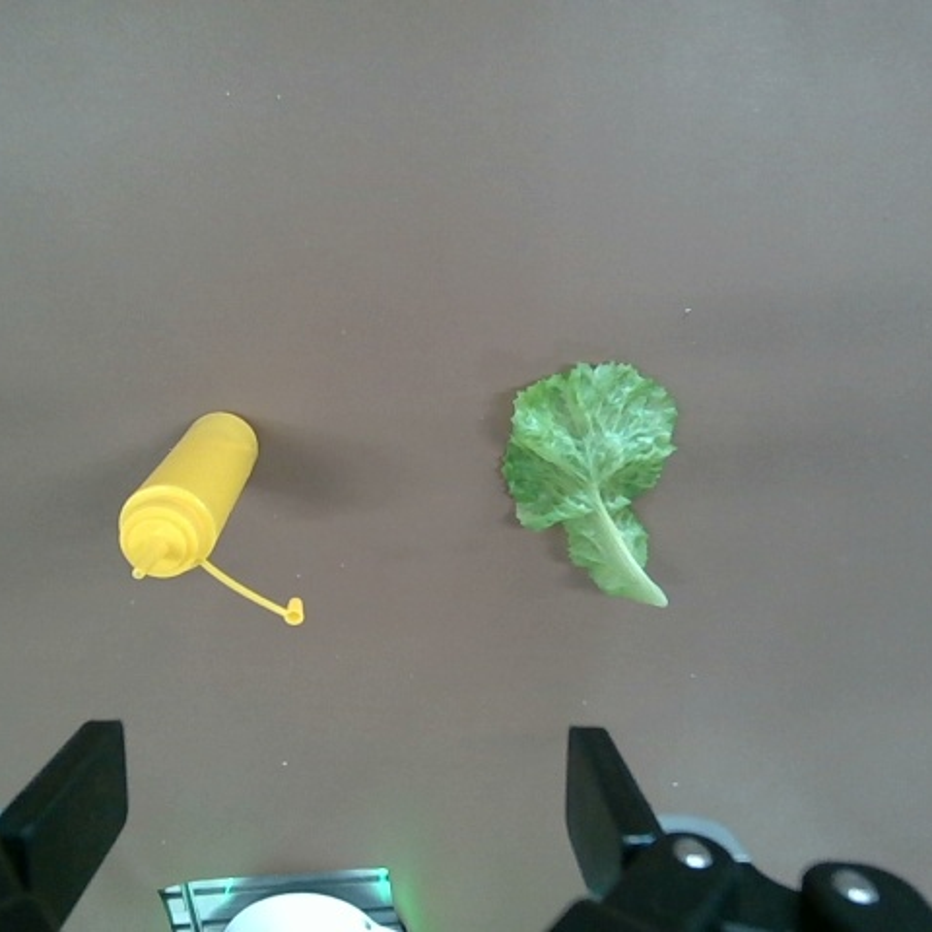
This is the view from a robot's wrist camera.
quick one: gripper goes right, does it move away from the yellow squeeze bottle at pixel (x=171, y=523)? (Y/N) Y
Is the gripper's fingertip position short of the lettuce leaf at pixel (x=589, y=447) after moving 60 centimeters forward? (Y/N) N
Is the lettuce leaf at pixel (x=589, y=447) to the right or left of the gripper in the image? right
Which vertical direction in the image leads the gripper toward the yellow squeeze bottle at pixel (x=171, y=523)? up
